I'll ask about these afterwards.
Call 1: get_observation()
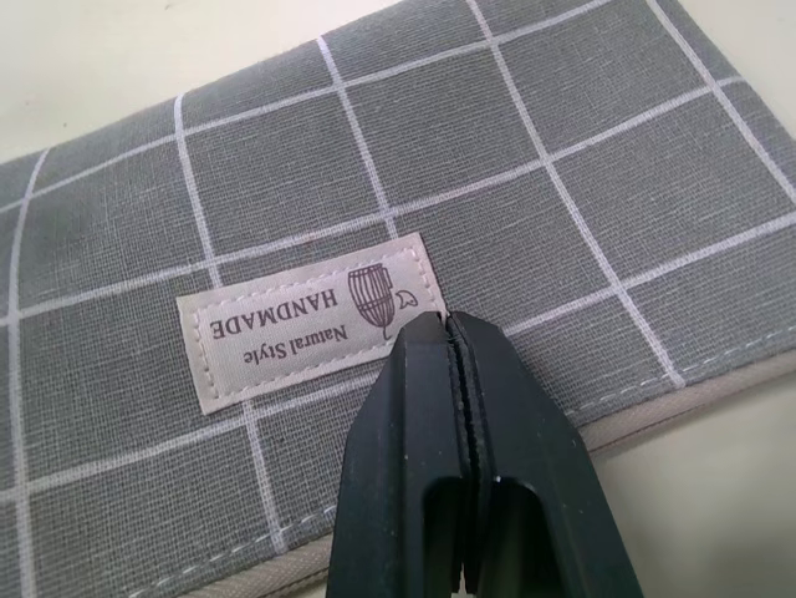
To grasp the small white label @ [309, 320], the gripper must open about 2.5 centimeters.
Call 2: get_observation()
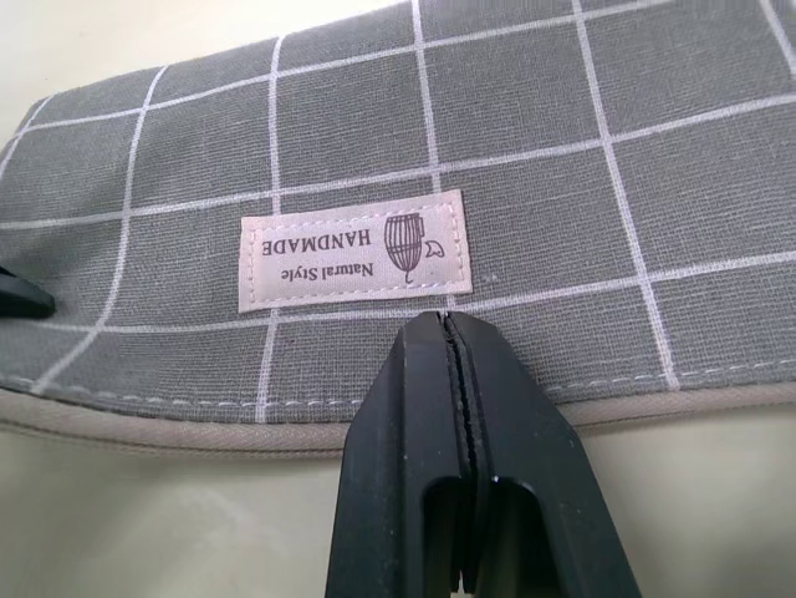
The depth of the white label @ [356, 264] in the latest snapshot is 10.9 centimeters.
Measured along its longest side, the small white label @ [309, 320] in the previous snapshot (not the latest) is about 5.5 centimeters.
